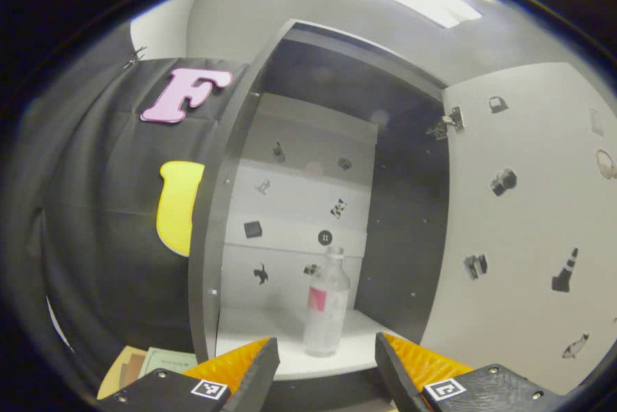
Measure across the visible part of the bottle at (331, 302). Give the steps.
Physical span ≈ 6.1 cm
Edge pixels: (308, 300), (348, 304)
Apparent span = √((348 − 308)² + (304 − 300)²) = 40 px
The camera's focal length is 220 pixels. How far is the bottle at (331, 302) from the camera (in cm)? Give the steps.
Distance = focal length × physical span / apparent span = 220 × 6.1 / 40 = 33.5 cm
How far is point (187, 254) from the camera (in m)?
0.563
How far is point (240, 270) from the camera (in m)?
0.484
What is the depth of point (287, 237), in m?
0.529
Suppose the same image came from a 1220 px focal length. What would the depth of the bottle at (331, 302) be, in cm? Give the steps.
Distance = focal length × physical span / apparent span = 1220 × 6.1 / 40 = 186.1 cm
